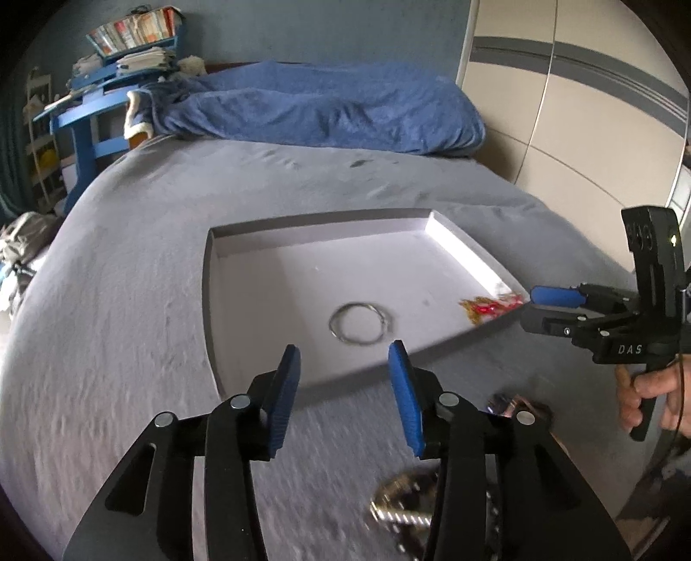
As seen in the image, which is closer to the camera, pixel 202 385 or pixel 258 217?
pixel 202 385

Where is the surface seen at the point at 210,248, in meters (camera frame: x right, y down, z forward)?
(-0.130, -0.036, 0.233)

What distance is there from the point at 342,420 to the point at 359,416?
0.040 ft

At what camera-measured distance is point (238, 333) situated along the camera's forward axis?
196 millimetres

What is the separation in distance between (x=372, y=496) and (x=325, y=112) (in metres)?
0.98

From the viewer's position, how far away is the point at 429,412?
72 millimetres

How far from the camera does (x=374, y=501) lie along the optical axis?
0.384ft

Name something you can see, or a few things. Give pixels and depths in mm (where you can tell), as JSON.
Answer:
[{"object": "wardrobe", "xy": [575, 99]}, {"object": "shallow white tray", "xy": [268, 276], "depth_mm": 252}, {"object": "blue blanket", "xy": [328, 108], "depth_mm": 779}]

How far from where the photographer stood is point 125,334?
169 millimetres

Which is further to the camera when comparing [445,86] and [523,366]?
[445,86]

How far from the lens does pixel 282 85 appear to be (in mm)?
817

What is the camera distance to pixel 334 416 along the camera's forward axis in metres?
0.16

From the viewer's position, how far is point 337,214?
0.30m

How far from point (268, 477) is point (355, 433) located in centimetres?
6.2

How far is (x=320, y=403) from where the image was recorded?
0.17 m

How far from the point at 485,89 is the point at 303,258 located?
1944 millimetres

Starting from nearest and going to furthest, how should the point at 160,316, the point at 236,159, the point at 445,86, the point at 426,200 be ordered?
the point at 160,316, the point at 426,200, the point at 236,159, the point at 445,86

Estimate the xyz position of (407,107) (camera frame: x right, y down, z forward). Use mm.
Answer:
(237, -678, 833)
